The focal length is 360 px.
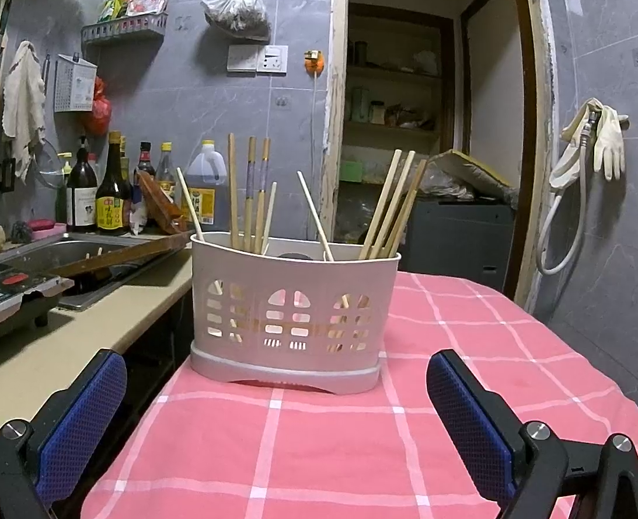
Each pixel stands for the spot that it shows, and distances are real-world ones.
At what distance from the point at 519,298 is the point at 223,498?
3.926 feet

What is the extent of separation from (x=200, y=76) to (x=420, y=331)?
0.89 metres

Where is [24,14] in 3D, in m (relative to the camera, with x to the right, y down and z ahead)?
(-0.689, -0.601, 0.486)

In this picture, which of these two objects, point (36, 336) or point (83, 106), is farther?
point (83, 106)

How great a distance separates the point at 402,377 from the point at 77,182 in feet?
2.88

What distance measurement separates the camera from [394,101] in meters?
2.14

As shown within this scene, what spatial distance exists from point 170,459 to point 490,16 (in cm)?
219.5

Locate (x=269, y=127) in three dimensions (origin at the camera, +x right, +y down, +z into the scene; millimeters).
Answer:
(-130, -365, 942)

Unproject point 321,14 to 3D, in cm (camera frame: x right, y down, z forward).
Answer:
(3.0, -70.3, 86.5)

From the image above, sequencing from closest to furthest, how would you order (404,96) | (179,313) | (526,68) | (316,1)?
(179,313), (316,1), (526,68), (404,96)

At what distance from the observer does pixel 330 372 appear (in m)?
0.31

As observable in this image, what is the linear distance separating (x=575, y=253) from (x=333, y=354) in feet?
3.45

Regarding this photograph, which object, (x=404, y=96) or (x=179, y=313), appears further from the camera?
(x=404, y=96)

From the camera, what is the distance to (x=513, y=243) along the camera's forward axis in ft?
3.79

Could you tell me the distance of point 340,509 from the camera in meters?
0.18

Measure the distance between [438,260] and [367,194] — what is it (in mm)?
925

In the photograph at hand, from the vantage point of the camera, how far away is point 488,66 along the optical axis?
160.0 centimetres

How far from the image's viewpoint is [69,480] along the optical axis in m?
0.06

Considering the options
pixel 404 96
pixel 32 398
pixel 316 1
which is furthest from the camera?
pixel 404 96

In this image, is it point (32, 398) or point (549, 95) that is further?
point (549, 95)

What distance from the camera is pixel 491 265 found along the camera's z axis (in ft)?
4.71

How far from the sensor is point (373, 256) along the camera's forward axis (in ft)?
1.09

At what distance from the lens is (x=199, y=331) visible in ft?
1.04
